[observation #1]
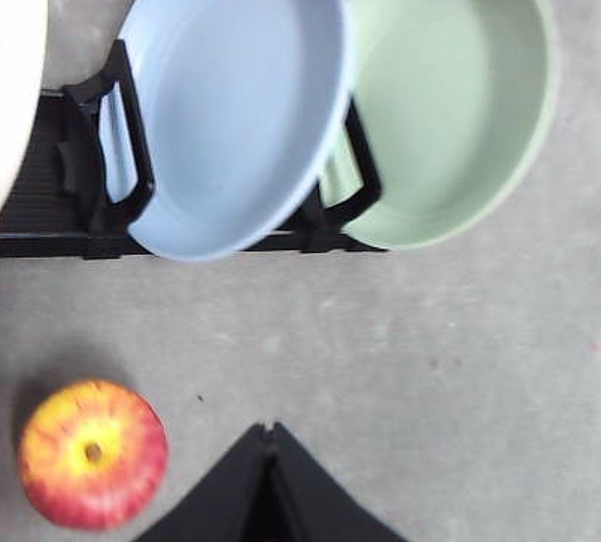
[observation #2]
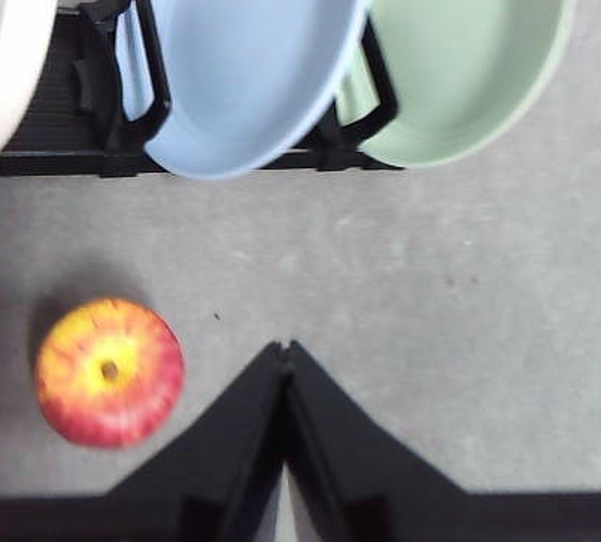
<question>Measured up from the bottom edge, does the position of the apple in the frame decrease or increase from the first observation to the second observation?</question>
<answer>increase</answer>
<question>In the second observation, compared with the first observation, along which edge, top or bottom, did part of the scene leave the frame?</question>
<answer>top</answer>
